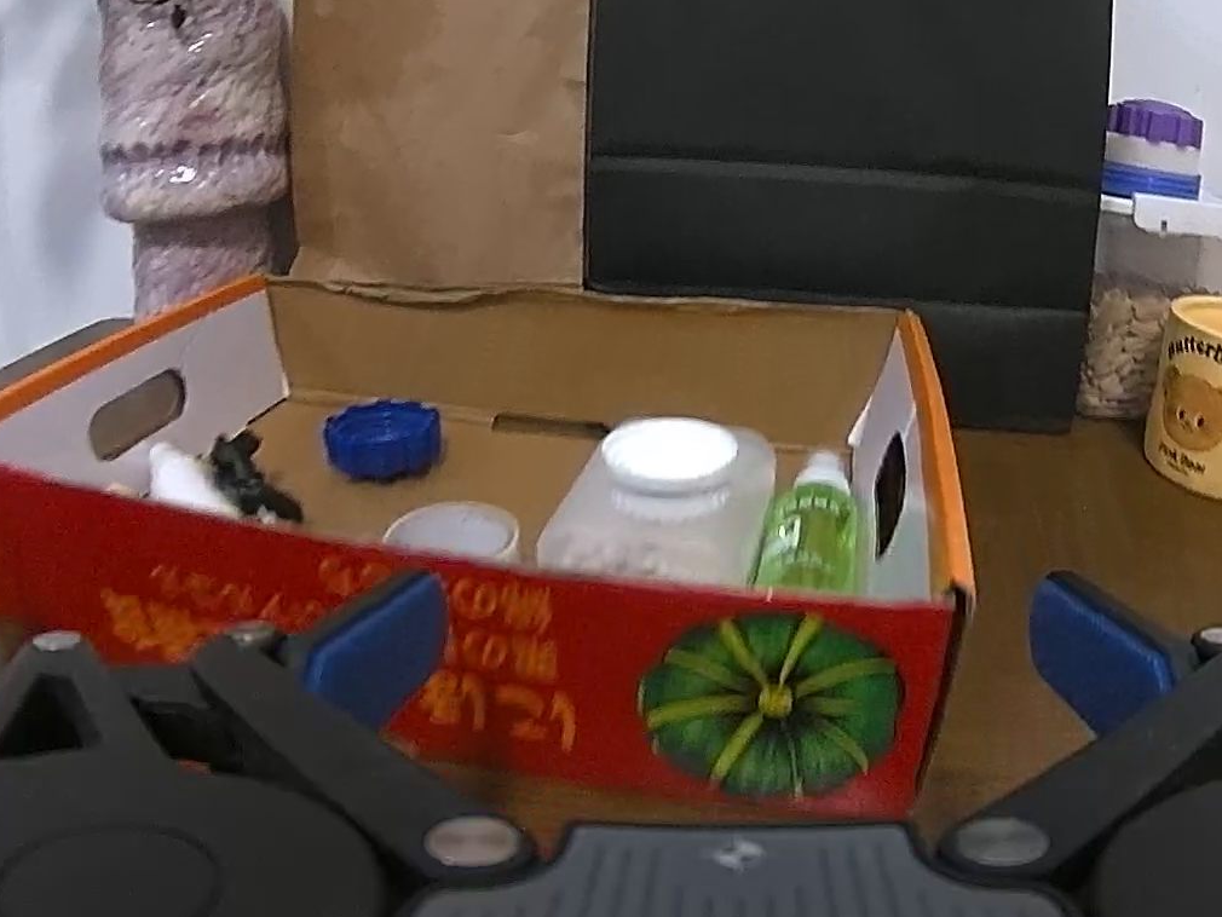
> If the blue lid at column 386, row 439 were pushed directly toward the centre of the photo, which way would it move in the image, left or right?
right
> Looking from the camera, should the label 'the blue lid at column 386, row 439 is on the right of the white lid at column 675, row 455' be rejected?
yes
